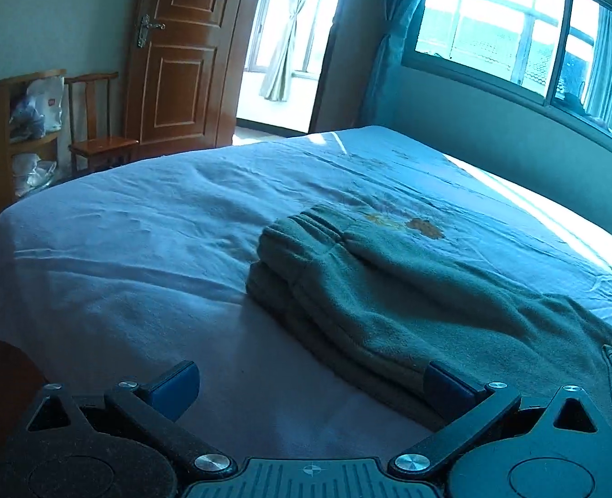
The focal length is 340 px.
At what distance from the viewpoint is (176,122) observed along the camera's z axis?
194.4cm

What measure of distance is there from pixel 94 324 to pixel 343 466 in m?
0.209

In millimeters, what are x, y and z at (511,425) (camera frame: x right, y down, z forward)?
(59, 49, 76)

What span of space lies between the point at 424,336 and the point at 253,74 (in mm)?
3982

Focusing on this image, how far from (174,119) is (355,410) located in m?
2.145

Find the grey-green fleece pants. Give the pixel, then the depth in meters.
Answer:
(404, 295), 0.257 meters

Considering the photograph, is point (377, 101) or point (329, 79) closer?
point (377, 101)

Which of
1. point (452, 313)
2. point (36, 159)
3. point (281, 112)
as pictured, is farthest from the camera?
point (281, 112)

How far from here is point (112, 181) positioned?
14.91 inches

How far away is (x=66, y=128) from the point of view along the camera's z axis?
1.341 m

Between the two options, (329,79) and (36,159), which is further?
(329,79)

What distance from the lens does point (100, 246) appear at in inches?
10.25

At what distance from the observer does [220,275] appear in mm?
264

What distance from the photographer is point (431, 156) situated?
1.080 metres

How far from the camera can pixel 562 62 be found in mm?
1244

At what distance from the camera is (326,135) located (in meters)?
0.911

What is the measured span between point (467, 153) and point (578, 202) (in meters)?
0.678

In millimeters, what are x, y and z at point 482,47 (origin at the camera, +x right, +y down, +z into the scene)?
(995, -1192, 1532)
